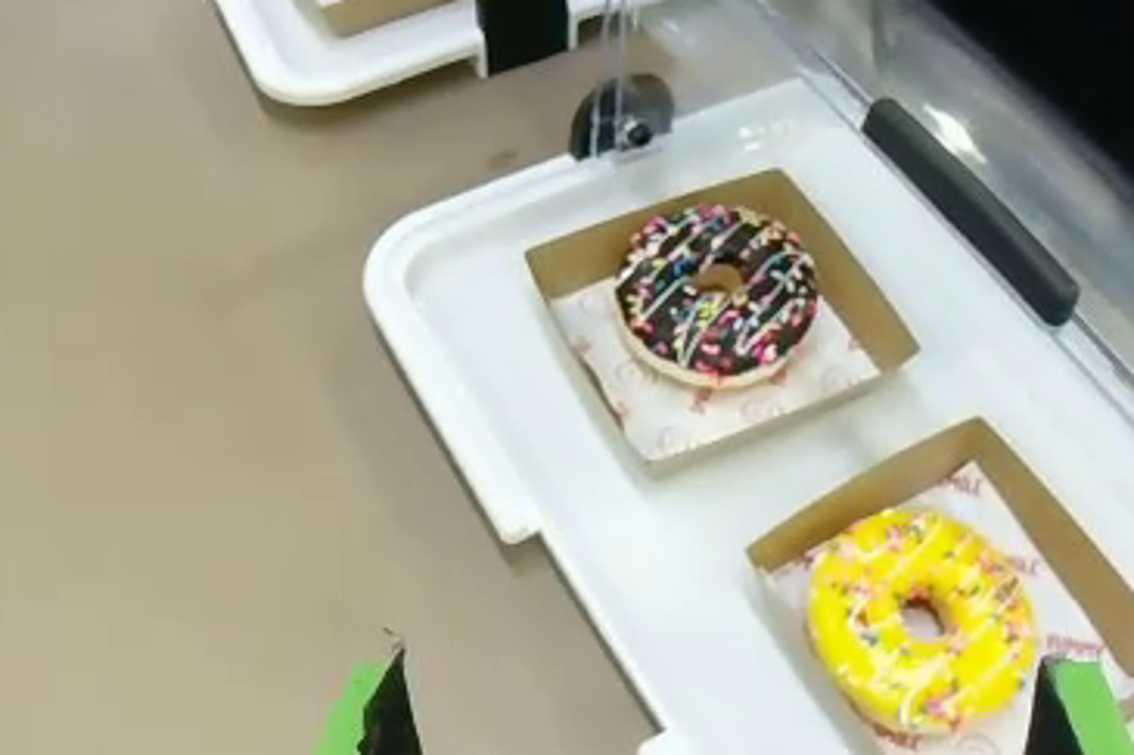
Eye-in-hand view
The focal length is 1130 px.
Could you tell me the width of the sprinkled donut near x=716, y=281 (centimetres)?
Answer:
9.1 cm
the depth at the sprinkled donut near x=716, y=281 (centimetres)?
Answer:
51.4 cm
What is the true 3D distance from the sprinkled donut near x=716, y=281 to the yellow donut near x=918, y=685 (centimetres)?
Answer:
20.6 cm
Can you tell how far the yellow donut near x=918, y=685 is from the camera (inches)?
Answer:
16.0 in
